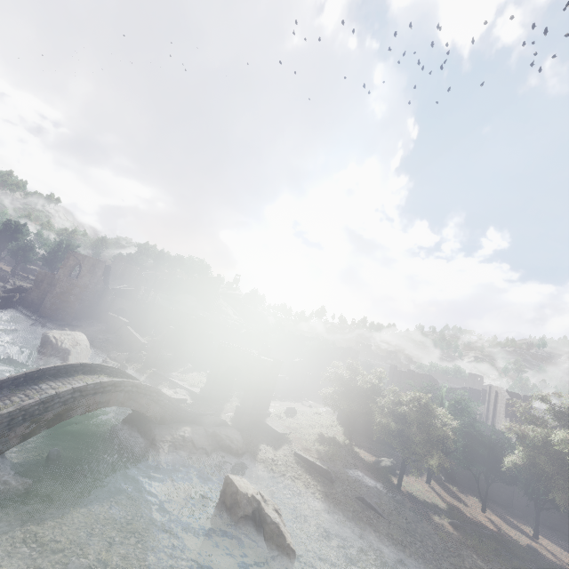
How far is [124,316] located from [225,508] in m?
48.8

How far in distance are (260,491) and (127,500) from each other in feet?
23.7

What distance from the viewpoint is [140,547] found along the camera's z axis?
42.0ft

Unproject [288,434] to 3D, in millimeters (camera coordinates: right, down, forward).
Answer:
(385, 14406, 27359)

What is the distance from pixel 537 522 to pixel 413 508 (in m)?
12.2

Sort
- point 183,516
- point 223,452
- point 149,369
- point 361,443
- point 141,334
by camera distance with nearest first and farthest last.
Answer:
1. point 183,516
2. point 223,452
3. point 361,443
4. point 149,369
5. point 141,334

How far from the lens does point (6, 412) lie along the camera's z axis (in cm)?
1334

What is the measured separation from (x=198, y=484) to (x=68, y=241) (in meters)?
81.7

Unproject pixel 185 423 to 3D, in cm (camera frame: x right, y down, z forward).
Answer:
(-795, 1116, 2283)

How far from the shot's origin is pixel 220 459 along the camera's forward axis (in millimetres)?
21281

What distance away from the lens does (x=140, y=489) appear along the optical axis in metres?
16.7

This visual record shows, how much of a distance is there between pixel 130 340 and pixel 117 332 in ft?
13.3

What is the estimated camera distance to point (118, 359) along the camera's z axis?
3641cm

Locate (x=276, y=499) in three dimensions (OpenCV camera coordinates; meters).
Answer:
(-0.52, 14.78, 19.58)

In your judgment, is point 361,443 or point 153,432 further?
point 361,443

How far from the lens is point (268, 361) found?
97.7 ft

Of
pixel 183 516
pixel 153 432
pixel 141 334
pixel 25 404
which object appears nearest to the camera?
pixel 25 404

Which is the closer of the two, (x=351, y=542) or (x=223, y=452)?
(x=351, y=542)

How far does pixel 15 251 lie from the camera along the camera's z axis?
71750 mm

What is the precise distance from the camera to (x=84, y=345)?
119 ft

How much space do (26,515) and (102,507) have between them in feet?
10.2

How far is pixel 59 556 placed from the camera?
1109 centimetres

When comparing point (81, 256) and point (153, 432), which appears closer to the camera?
point (153, 432)
